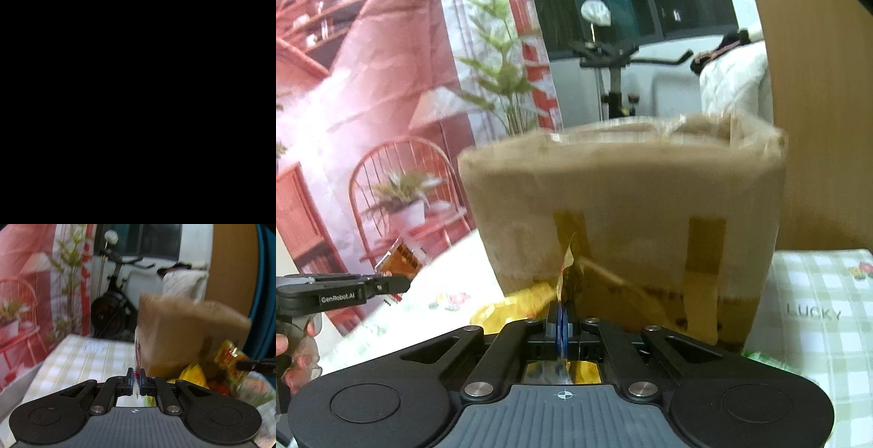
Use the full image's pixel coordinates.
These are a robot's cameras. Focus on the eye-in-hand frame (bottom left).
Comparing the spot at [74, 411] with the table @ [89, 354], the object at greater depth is the table @ [89, 354].
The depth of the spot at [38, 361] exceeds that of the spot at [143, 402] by 17 inches.
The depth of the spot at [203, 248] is 36 inches.
